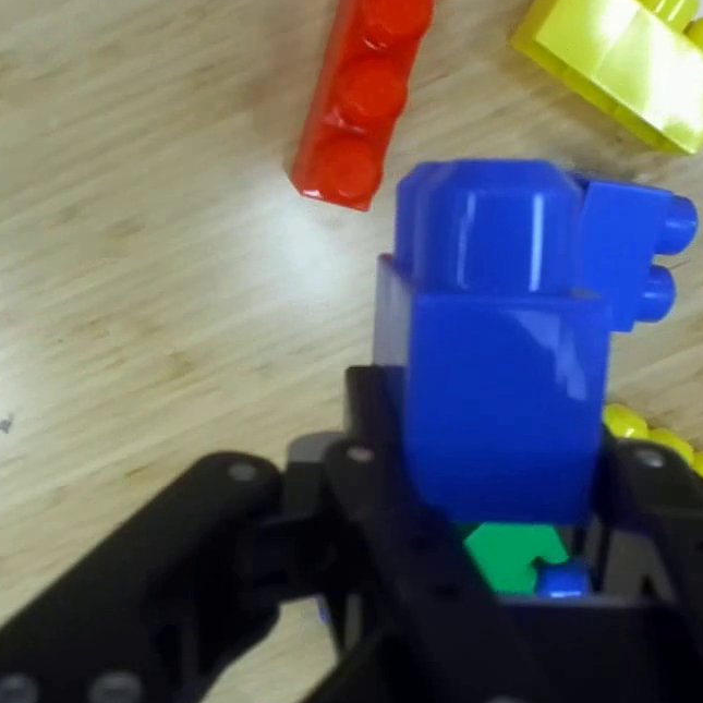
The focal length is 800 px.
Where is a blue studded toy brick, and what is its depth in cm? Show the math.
Position in the image: (640, 220)
Endpoints: (616, 330), (638, 185)
Apparent span = √((638 - 616)² + (330 - 185)²) = 147 px
Physical span ≈ 6.3 cm
Depth = focal length × physical span / apparent span = 800 × 6.3 / 147 = 34.3 cm
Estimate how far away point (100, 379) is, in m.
0.391
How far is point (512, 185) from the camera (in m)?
0.128
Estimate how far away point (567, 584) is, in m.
0.418
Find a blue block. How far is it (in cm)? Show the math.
Position in the image: (489, 324)
Endpoints: (487, 521), (496, 161)
Apparent span = √((496 - 487)² + (521 - 161)²) = 360 px
Physical span ≈ 5.9 cm
Depth = focal length × physical span / apparent span = 800 × 5.9 / 360 = 13.1 cm
